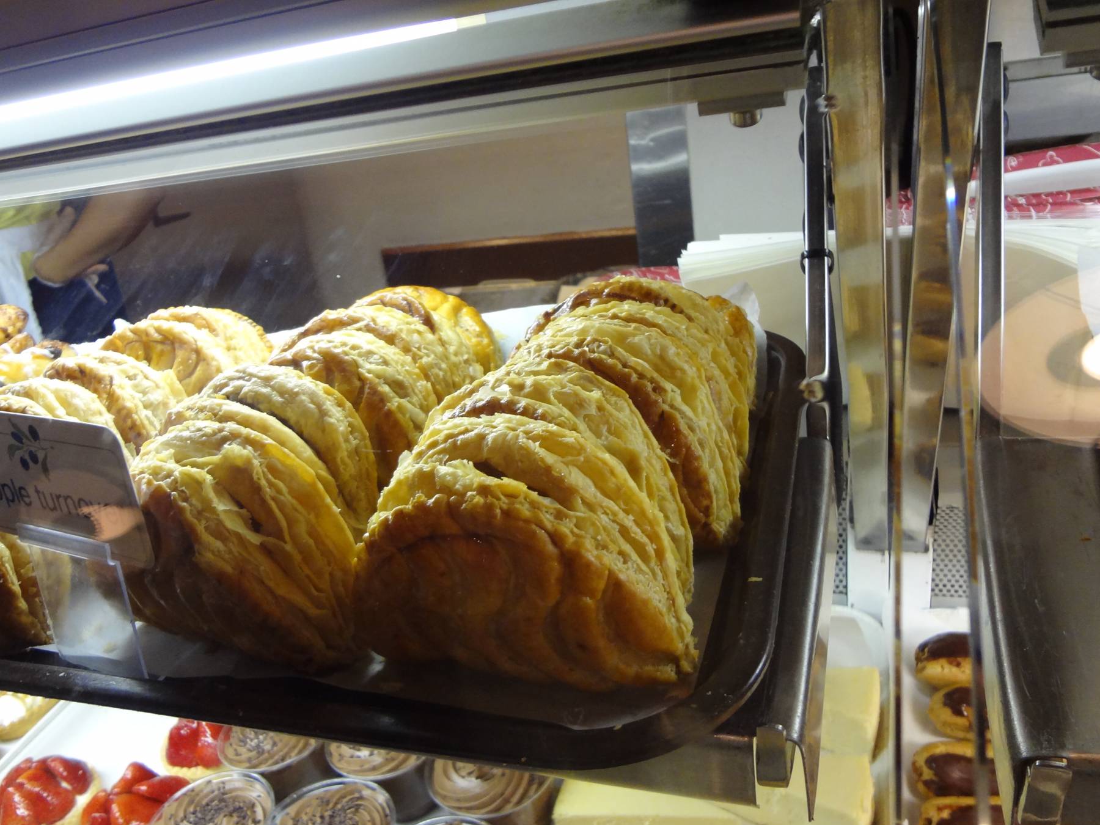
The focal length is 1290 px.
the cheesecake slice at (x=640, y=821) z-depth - 72.2 cm
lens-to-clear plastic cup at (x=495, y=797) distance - 75.0 cm
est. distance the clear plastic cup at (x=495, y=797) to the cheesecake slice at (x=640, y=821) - 8.7 cm
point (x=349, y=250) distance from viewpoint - 56.1 cm
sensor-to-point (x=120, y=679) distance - 51.8 cm
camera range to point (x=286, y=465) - 49.1 cm
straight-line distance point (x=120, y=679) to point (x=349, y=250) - 20.3 cm
